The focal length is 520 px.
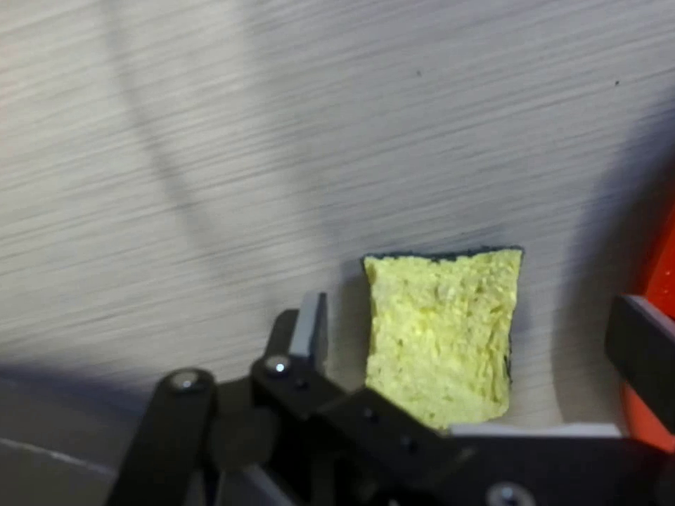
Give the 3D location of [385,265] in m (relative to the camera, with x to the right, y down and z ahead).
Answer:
(0.016, 0.004, 0.169)

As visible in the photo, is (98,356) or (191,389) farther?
(98,356)

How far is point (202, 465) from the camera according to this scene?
0.09 m

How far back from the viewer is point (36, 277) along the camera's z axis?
0.19 metres

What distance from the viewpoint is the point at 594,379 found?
0.657ft

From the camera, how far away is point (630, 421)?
0.17 m

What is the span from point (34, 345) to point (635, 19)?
9.23 inches

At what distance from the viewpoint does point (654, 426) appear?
173 mm

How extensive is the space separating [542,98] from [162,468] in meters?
0.14

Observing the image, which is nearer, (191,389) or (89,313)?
(191,389)

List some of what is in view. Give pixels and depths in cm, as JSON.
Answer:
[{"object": "counter", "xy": [444, 155], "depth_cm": 16.4}]

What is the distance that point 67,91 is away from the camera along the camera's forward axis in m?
0.16

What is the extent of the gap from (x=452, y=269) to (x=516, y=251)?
2.1cm

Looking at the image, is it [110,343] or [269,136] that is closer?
[269,136]

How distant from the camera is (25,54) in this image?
0.16 metres

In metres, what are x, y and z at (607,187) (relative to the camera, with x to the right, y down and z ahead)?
(0.089, -0.022, 0.166)

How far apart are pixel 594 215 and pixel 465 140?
53 millimetres

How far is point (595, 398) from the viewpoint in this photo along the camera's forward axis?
205 millimetres
